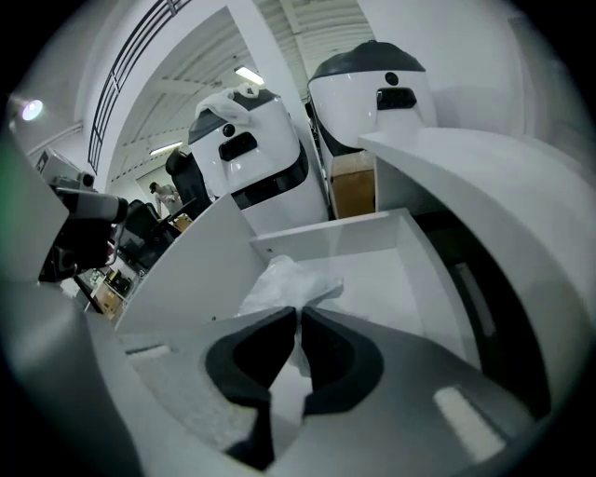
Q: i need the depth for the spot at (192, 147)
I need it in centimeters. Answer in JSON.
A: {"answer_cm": 50.0}
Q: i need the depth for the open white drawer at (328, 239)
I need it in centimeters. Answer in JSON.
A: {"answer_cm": 26.3}
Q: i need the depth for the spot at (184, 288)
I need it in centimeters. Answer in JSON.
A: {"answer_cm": 15.5}
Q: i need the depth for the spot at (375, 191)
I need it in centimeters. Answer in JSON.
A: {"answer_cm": 22.1}
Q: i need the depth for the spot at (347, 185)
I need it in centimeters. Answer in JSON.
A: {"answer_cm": 32.6}
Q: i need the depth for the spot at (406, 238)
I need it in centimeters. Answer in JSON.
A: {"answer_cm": 19.4}
